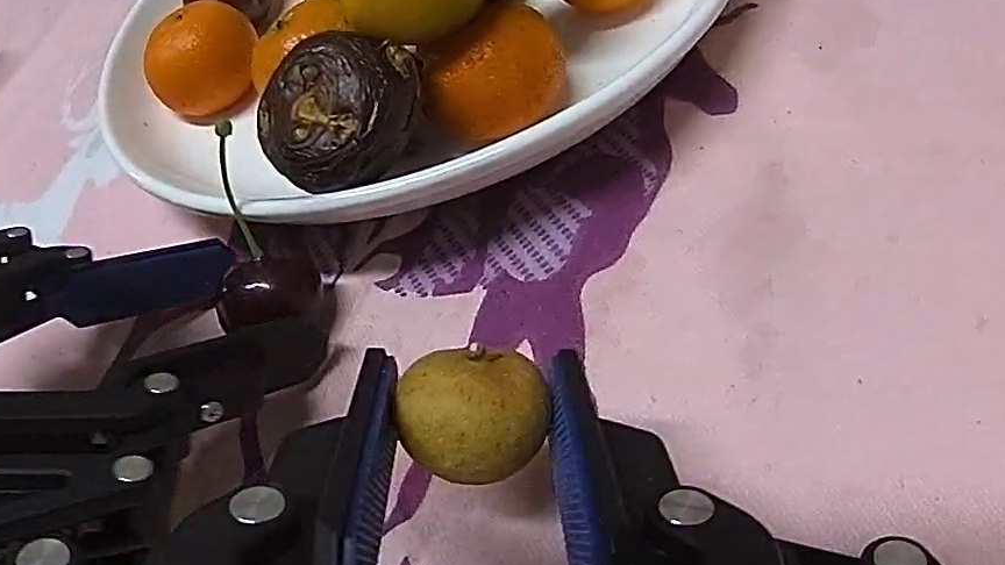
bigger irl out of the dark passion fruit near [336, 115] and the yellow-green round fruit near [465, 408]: the dark passion fruit
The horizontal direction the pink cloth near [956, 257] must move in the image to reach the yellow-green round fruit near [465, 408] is left.
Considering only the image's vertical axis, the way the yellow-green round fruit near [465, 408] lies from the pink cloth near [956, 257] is down.
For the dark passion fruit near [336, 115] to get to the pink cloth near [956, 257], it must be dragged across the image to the right.
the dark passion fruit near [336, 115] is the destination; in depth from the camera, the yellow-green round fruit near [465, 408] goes farther
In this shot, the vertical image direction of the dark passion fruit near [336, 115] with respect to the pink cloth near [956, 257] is up.
